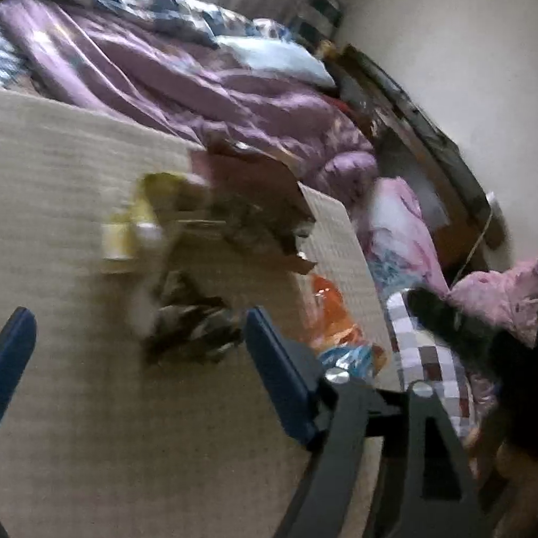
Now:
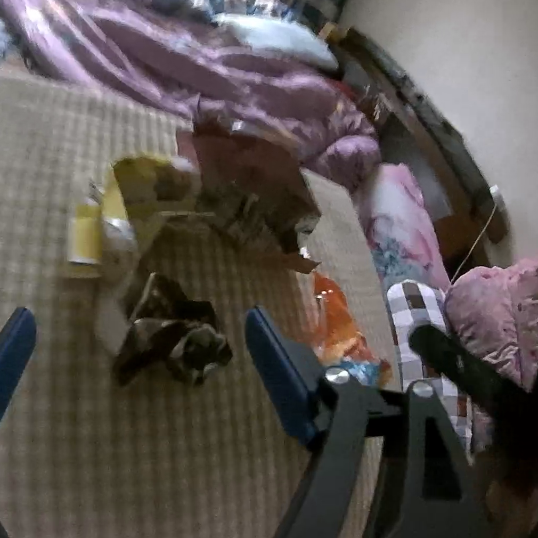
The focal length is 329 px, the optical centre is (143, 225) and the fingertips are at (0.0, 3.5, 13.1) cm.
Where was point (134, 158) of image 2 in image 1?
[157, 174]
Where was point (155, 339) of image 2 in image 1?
[177, 324]
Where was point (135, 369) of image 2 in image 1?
[160, 352]
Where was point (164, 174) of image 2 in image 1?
[180, 188]
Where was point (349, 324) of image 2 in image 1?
[345, 318]
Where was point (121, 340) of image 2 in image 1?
[149, 325]
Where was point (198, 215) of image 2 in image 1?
[210, 223]
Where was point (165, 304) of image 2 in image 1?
[185, 295]
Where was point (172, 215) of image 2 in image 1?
[189, 223]
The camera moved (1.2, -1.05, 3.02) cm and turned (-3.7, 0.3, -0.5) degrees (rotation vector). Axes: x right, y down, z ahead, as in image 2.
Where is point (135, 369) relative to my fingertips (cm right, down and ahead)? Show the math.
Match in image 1: (160, 352)
Lens distortion: small
With the camera's turn undone = (160, 352) rotated by (3.7, -0.3, 0.5) degrees = (157, 328)
Disparity in y = 328 - 369 = -41 px
Pixels from centre = 328 - 225 = 103 px
Depth = (focal length · move down - pixels from centre · move ahead) / disparity = (329 · (-1.05) - 103 · 3.02) / (-41) = (-345.45 - 311.06) / (-41) = -656.51 / (-41) = 16.0 cm
Right of the camera ≈ -0.4 cm
Down from the camera ≈ 7.6 cm
Offset = (right, down, depth) - fingertips = (-0.4, 7.6, 16.0) - (0.0, 3.5, 13.1) = (-0.4, 4.1, 2.9) cm
Between the fingers? no
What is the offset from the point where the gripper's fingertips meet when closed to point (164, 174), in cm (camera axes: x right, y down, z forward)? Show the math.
Match in image 1: (180, 188)
Lens distortion: small
With the camera's turn undone = (180, 188) rotated by (3.7, -0.3, 0.5) degrees = (179, 167)
Disparity in x = 179 - 164 = 15 px
Pixels from centre = 179 - 143 = 36 px
Depth = (focal length · move right - pixels from centre · move ahead) / disparity = (329 · 1.2 - 36 · 3.02) / 15 = (394.8 - 108.72) / 15 = 286.08 / 15 = 19.1 cm
Right of the camera = (x - centre x) · depth / focal length = (164 - 143) · 19.1 / 329 = 1.2 cm
Down from the camera = (y - centre y) · depth / focal length = (174 - 225) · 19.1 / 329 = -3.0 cm
Offset = (right, down, depth) - fingertips = (1.2, -3.0, 19.1) - (0.0, 3.5, 13.1) = (1.2, -6.5, 6.0) cm
Between the fingers? no
